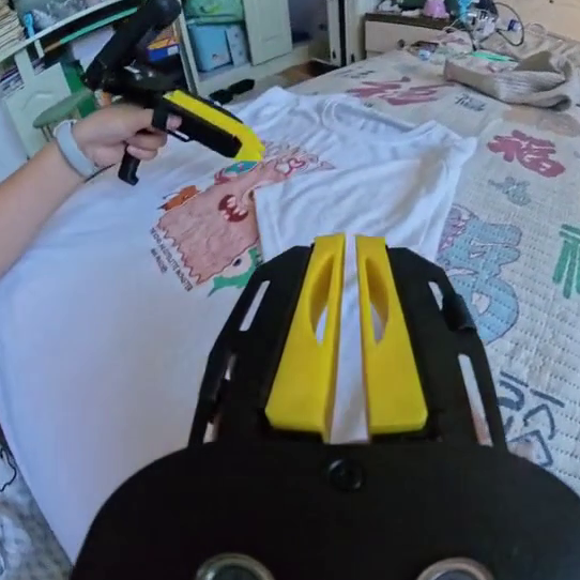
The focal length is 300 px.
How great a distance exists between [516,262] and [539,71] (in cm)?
67.8

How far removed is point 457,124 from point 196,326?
0.561 m

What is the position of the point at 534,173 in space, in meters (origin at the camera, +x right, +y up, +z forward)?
(0.383, 0.175, 0.343)

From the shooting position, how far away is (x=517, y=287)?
25.2cm

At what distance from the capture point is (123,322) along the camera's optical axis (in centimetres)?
33.6

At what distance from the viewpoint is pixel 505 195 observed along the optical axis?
1.084 feet

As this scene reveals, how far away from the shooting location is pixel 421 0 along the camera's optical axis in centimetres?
119.2

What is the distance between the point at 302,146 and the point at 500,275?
373 millimetres

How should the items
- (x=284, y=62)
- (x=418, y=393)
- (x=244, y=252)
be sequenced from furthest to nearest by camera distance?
(x=284, y=62)
(x=244, y=252)
(x=418, y=393)

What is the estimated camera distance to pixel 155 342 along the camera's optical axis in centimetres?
31.3

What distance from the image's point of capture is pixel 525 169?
1.155 ft

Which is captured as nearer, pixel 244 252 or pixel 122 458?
pixel 122 458

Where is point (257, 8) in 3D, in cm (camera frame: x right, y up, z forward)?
(-40.3, 226.8, 179.1)

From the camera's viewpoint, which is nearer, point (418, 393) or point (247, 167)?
point (418, 393)

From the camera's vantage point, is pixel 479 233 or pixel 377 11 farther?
pixel 377 11

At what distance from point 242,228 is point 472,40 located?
1.499m

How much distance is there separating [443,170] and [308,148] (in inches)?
8.83

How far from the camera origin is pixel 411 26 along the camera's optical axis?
1.212 metres

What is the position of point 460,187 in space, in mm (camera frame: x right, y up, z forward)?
(238, 141, 358)

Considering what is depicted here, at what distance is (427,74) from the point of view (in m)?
0.661

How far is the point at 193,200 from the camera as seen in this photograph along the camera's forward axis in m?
0.440

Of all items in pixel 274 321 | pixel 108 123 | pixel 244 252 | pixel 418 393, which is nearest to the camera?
pixel 418 393

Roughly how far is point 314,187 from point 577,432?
415mm
